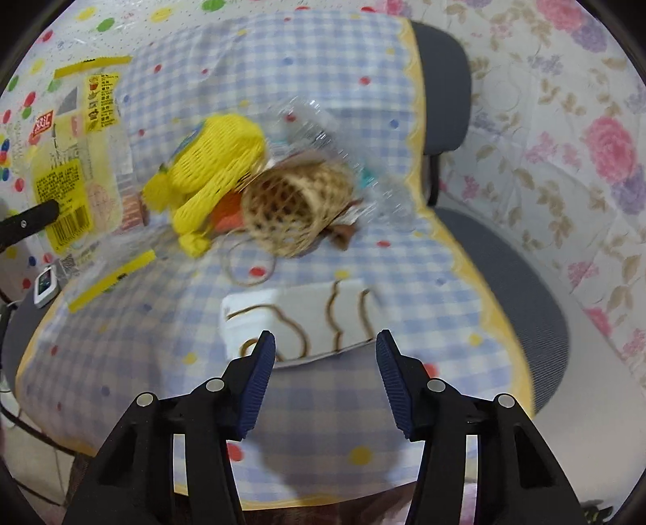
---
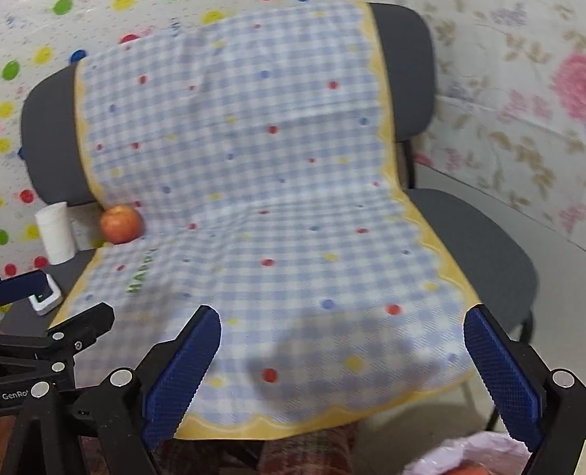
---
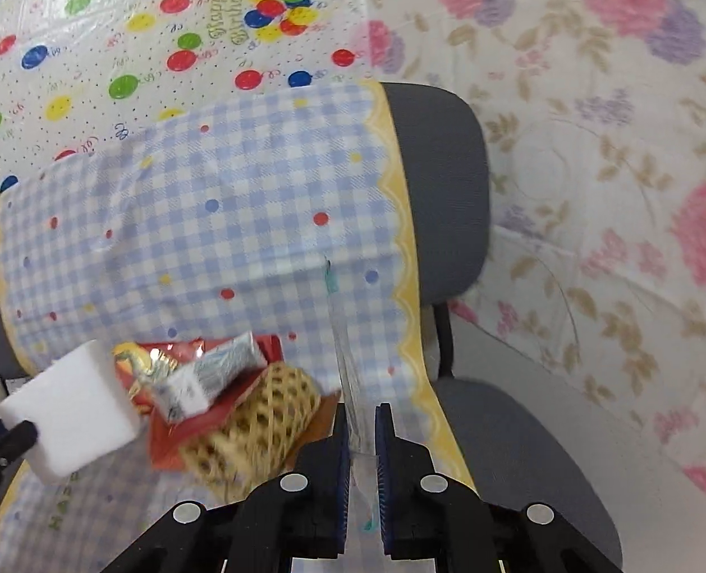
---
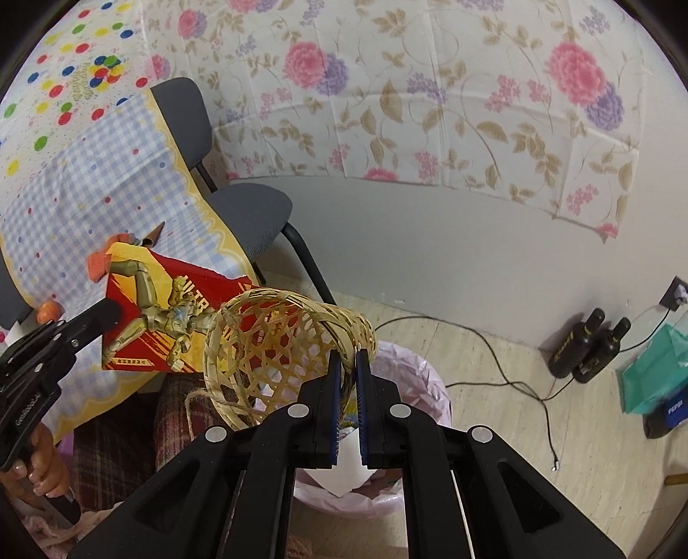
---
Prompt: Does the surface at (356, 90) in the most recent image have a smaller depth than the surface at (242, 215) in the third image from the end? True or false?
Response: True

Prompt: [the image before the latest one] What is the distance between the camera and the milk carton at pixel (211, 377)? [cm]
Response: 26.5

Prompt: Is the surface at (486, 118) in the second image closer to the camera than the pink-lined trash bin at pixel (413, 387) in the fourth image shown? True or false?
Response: False

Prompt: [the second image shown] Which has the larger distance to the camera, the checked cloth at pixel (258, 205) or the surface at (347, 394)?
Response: checked cloth at pixel (258, 205)

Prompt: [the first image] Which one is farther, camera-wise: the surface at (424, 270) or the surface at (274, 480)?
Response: surface at (424, 270)

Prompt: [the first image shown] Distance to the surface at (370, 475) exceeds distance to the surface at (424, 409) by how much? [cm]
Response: 5.4

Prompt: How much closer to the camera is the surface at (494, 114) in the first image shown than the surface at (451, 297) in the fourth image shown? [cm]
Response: 32.3

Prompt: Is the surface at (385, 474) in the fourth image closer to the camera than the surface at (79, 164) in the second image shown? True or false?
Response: True

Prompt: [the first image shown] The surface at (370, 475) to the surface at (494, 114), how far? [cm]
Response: 58.2

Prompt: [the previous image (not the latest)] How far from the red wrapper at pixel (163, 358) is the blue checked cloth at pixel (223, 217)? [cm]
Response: 17.8

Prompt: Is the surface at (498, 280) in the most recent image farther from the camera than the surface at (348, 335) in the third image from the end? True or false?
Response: True

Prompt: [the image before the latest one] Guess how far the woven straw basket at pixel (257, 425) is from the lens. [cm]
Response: 25.3

